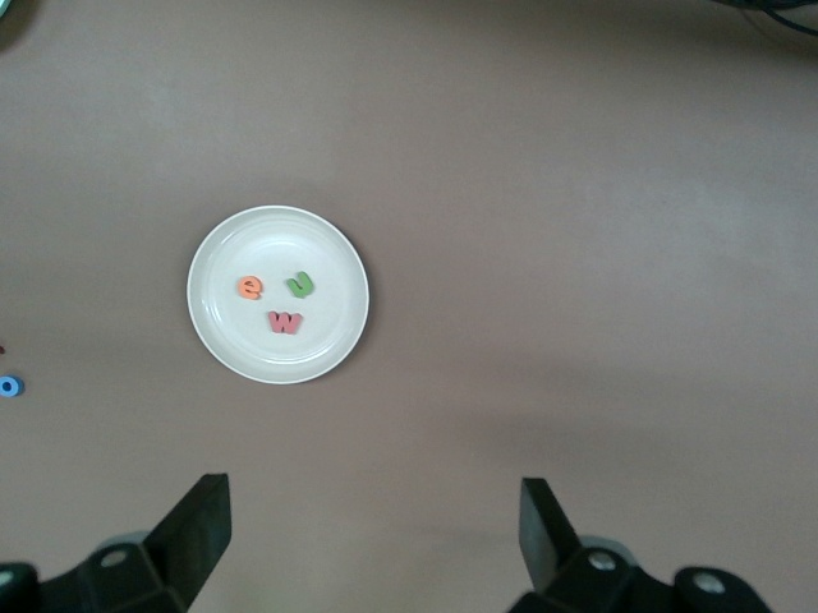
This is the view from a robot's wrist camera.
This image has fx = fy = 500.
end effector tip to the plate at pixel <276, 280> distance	429 mm.
